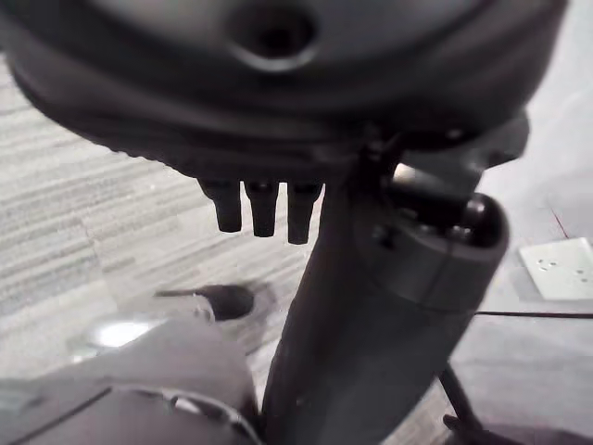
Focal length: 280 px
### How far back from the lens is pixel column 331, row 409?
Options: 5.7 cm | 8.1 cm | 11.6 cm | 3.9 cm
8.1 cm

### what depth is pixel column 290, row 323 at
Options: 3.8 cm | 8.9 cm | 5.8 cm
8.9 cm

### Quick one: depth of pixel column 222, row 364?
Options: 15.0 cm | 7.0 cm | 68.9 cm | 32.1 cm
15.0 cm

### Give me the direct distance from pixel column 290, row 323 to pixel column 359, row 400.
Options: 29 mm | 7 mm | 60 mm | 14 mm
29 mm

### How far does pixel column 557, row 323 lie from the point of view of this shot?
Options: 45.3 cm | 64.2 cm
45.3 cm

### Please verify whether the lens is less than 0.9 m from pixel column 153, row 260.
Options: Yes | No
Yes

